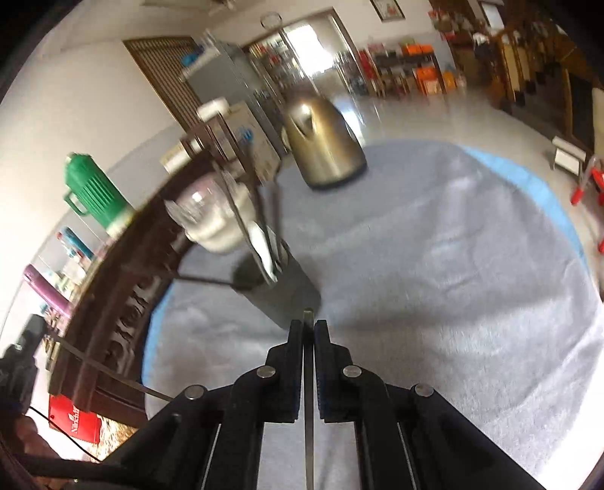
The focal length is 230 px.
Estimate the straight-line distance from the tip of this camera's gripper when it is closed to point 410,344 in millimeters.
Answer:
146

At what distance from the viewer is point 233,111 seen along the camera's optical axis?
176.6cm

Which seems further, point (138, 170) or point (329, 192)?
point (138, 170)

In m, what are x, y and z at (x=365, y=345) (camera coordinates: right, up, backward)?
(0.065, -0.087, -0.238)

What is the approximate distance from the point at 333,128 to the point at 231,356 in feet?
1.50

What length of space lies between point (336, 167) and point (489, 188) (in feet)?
1.02

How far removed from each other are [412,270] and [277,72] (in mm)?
4578

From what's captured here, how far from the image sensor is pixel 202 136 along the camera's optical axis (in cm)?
132.8

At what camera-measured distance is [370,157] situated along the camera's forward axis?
50.6 cm

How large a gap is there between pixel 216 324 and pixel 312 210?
0.931 feet

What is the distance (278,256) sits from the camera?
9.76 inches

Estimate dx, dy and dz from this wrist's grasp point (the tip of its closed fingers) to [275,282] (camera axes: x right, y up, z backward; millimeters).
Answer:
(-35, 19, -118)

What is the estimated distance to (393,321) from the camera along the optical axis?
0.24 meters

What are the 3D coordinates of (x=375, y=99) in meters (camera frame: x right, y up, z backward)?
(1.191, 2.871, -3.112)

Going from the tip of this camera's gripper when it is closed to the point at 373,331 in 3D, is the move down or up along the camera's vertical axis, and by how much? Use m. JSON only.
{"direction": "down", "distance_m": 0.037}

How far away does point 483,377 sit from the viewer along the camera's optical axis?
155 mm

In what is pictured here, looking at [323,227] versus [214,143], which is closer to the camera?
[323,227]

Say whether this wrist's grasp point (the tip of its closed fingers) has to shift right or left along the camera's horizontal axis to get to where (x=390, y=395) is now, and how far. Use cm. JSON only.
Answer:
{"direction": "right", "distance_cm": 2.9}

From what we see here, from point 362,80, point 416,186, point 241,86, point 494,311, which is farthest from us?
point 362,80

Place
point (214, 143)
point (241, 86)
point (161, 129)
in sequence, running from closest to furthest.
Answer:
point (214, 143) < point (161, 129) < point (241, 86)

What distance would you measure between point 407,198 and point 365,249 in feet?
0.42

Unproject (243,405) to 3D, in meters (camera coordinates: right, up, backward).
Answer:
(-0.020, -0.044, -0.061)

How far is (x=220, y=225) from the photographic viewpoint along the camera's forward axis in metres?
0.47

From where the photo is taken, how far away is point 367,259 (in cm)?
31.5

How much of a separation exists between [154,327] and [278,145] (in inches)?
105.26

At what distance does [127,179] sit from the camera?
1.30m

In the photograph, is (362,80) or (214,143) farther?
(362,80)
